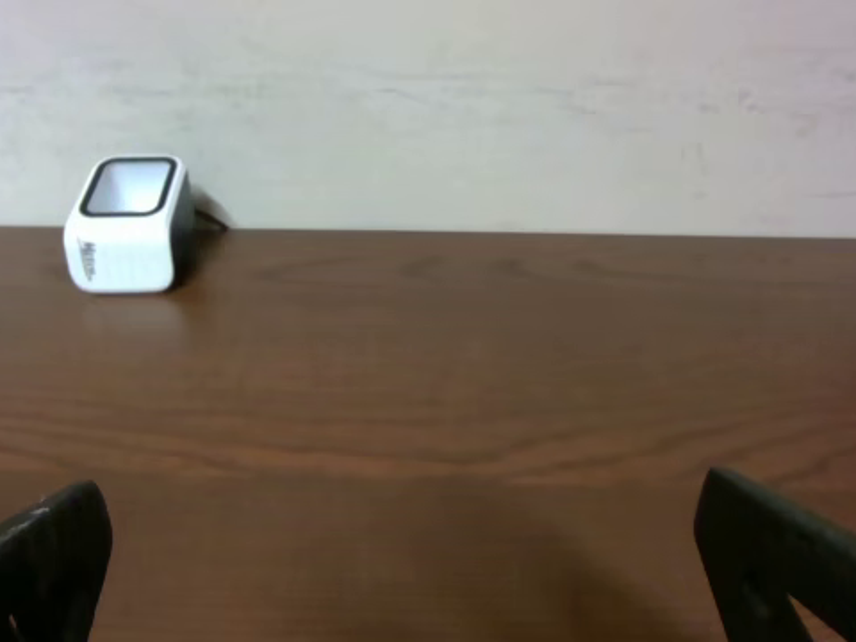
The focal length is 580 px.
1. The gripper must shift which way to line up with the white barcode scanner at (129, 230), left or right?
left
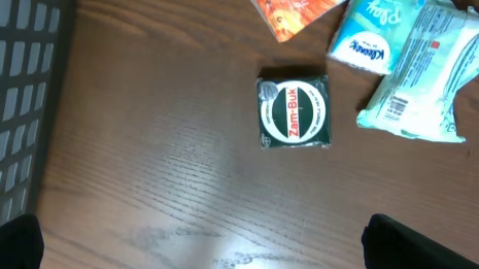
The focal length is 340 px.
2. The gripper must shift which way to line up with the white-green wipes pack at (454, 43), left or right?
right
